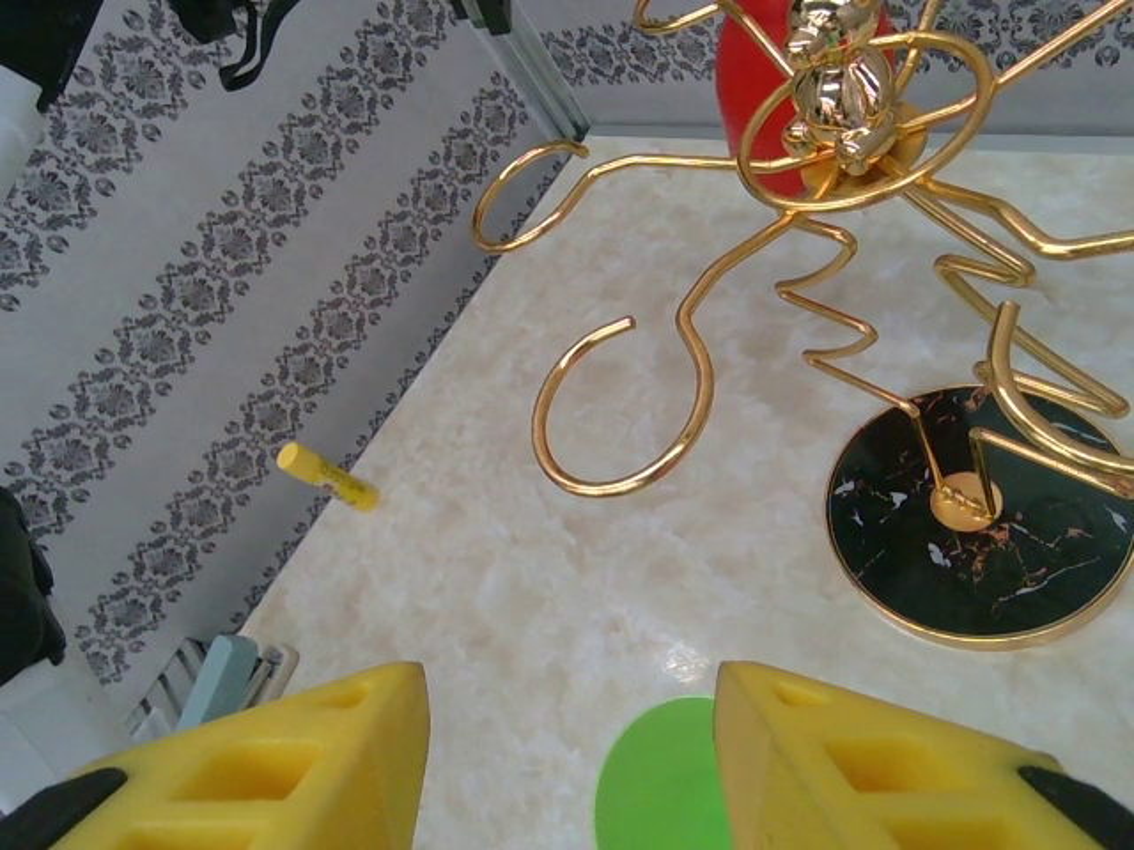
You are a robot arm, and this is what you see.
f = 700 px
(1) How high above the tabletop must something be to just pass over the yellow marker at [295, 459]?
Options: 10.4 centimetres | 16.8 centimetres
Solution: 10.4 centimetres
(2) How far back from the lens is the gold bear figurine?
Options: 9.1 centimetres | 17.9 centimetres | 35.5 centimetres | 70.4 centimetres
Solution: 17.9 centimetres
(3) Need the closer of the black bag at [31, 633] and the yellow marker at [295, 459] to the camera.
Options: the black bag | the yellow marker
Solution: the black bag
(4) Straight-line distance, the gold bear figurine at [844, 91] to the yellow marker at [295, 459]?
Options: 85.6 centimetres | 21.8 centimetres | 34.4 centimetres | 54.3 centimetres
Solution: 54.3 centimetres
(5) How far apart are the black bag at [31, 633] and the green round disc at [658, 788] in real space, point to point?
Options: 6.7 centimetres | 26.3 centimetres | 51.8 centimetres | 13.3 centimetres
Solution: 26.3 centimetres
